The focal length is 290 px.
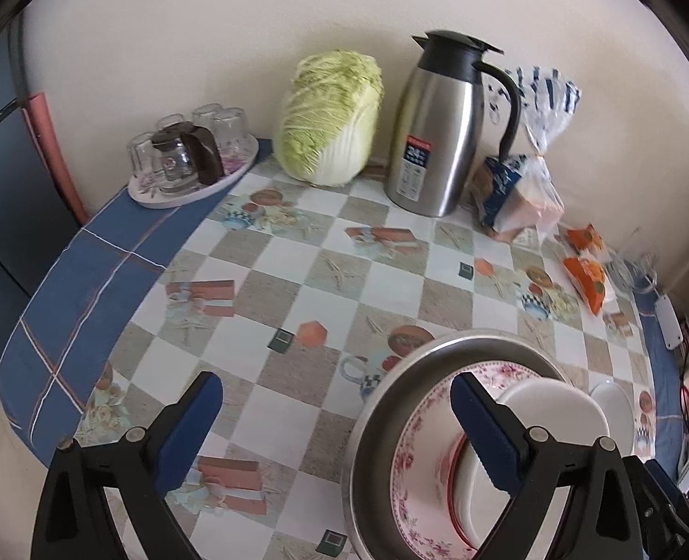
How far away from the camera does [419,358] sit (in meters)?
0.205

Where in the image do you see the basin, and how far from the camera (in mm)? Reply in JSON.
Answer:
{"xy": [382, 421], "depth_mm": 183}

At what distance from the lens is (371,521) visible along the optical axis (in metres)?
0.140

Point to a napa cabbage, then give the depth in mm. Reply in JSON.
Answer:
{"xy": [331, 116], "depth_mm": 319}

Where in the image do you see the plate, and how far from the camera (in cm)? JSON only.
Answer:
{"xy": [410, 477], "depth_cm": 17.2}

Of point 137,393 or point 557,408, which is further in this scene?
point 137,393

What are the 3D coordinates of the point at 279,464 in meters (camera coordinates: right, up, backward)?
(-0.055, -0.159, -0.203)

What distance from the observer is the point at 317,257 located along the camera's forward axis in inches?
13.69

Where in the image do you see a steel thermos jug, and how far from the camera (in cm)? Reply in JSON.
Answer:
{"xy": [442, 129], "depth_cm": 31.8}

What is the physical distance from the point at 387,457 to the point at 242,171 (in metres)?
0.472

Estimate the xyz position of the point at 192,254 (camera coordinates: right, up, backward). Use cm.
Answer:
(-20.1, 3.6, -33.9)

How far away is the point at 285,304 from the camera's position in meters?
0.304

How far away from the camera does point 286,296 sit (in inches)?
12.23

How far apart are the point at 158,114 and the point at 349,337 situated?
2.383ft

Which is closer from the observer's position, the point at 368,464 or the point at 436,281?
the point at 368,464

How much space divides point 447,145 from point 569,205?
344mm

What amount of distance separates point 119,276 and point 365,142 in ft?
1.308

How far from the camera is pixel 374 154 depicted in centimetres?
50.5

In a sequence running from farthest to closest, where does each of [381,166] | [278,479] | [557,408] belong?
[381,166]
[278,479]
[557,408]

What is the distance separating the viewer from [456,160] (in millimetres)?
348

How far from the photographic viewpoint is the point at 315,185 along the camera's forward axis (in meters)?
0.442

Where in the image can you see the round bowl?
(614, 412)
